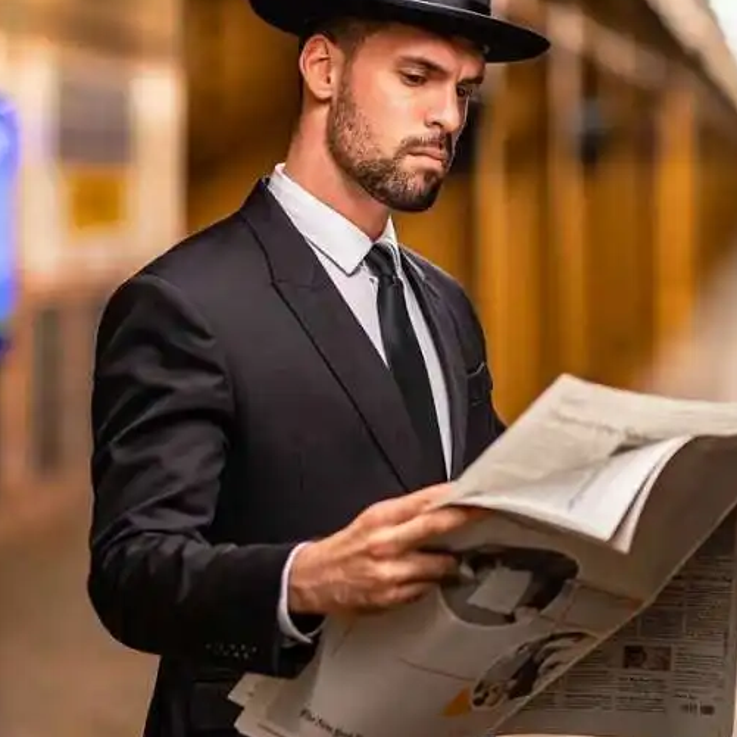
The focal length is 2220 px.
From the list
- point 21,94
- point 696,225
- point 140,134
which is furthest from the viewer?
point 696,225

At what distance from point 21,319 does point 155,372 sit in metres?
7.98

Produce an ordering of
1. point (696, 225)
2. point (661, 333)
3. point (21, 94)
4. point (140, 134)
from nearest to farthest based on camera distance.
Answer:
point (21, 94), point (140, 134), point (661, 333), point (696, 225)

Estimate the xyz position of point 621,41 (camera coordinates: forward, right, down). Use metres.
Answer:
(15.42, 1.76, -2.27)

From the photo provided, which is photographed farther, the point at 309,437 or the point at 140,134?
the point at 140,134

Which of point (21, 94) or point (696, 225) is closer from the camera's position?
point (21, 94)

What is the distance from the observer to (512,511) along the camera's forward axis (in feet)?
5.36

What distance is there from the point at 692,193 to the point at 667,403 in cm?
2115

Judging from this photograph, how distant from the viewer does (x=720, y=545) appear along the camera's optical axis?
2.03 m

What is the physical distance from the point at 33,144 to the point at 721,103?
23081mm

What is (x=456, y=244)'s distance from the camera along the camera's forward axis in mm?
7973

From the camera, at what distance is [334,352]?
2077 mm

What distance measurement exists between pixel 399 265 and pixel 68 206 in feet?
27.3

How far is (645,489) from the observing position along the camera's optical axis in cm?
167

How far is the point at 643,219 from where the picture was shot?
695 inches

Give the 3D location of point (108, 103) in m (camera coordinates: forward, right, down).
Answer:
(10.97, -1.28, -1.31)

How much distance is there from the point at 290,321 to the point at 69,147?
8430mm

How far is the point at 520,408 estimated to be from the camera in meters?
9.80

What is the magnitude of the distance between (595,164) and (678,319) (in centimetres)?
776

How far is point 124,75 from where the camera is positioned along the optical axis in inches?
445

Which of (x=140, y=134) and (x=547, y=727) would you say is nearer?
(x=547, y=727)

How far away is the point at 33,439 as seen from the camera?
10273mm

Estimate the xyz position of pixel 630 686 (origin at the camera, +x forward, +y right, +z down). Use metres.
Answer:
(2.07, 0.24, 0.30)
